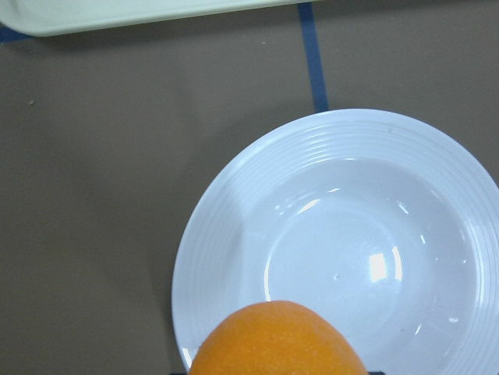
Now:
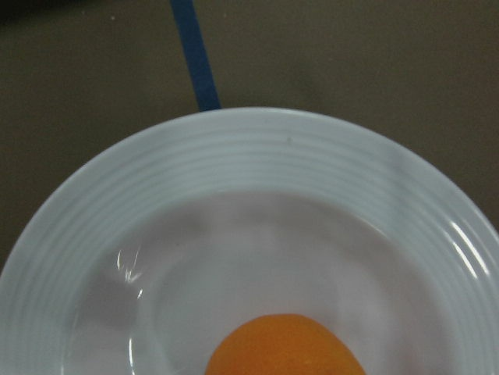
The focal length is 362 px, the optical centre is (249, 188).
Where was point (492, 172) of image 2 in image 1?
[491, 165]
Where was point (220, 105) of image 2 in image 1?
[328, 108]
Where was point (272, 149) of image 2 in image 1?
[379, 135]
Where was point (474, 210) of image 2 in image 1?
[490, 180]
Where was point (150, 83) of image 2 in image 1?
[284, 89]
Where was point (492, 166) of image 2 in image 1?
[491, 161]
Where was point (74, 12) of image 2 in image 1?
[236, 36]
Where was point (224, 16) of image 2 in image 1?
[336, 50]
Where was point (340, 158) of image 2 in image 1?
[417, 144]
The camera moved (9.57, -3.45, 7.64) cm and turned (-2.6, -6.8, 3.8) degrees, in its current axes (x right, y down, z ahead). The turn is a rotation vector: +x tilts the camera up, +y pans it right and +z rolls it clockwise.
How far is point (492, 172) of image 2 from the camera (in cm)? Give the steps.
In image 1: (491, 165)
Lens distortion: small
Corrected for the turn = (491, 165) rotated by (2.6, 6.8, -3.8) degrees = (557, 126)
Disparity in x = 557 − 492 = 65 px
Pixels from centre = 557 − 249 = 308 px
Depth = (focal length × move right − pixels from centre × move ahead) / disparity = (362 × 9.57 − 308 × 7.64) / 65 = (3464.34 − 2353.12) / 65 = 1111.22 / 65 = 17.1 cm
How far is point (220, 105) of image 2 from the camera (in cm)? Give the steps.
In image 1: (328, 108)
Lens distortion: small
Corrected for the turn = (328, 108) rotated by (2.6, 6.8, -3.8) degrees = (369, 81)
Disparity in x = 369 − 220 = 149 px
Pixels from centre = 369 − 249 = 120 px
Depth = (focal length × move right − pixels from centre × move ahead) / disparity = (362 × 9.57 − 120 × 7.64) / 149 = (3464.34 − 916.8) / 149 = 2547.54 / 149 = 17.1 cm
